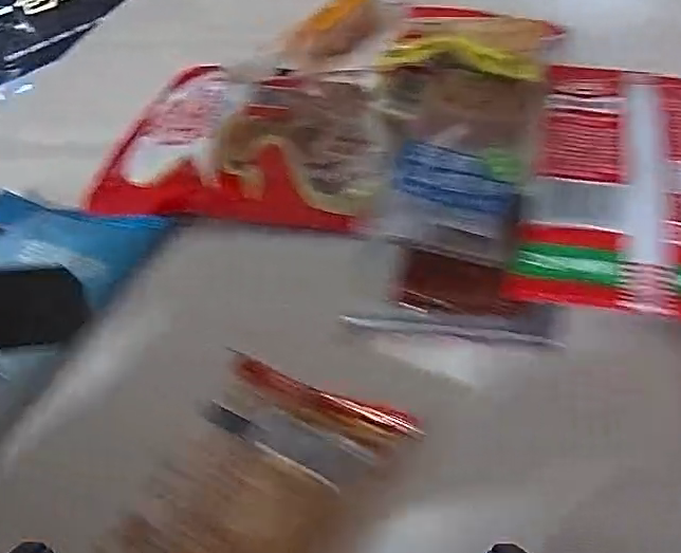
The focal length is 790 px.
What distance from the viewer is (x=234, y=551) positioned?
0.181m

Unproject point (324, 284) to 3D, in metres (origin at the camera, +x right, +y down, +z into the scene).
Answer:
(-0.005, 0.003, 0.244)

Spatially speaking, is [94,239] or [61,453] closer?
[61,453]

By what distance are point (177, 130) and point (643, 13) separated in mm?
220

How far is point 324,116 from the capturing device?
28.4 centimetres

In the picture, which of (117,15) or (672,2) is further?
(117,15)

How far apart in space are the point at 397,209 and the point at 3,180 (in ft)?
0.627

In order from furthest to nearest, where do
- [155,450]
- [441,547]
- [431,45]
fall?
1. [431,45]
2. [155,450]
3. [441,547]

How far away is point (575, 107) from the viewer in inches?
10.74

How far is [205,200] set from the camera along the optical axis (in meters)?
0.275

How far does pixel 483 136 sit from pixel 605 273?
7.3 cm

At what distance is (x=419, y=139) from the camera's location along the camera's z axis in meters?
0.268

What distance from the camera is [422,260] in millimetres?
239

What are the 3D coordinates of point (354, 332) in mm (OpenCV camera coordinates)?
(4, 16, 227)

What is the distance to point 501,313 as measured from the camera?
222 millimetres

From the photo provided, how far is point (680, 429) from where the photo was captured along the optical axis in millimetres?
184

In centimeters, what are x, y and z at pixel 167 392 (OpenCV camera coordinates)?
(-5.0, 3.3, 22.3)

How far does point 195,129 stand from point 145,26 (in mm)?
168

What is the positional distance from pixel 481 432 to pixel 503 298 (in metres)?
0.044

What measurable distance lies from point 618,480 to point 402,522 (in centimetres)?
5.4

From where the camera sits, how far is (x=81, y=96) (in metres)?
0.376

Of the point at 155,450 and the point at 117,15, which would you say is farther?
the point at 117,15

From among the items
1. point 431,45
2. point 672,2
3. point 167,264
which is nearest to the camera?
point 167,264
